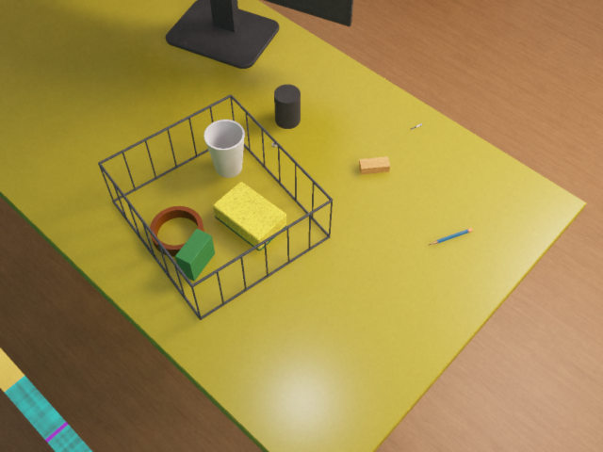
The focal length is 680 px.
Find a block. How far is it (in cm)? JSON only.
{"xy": [374, 165], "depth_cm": 130.5}
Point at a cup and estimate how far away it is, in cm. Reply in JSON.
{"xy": [225, 138], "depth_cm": 129.7}
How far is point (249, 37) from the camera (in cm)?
152.2
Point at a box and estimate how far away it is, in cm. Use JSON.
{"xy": [195, 254], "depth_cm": 114.1}
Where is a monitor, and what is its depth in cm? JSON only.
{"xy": [242, 27], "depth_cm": 154.0}
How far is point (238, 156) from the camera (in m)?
1.265
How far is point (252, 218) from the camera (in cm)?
120.7
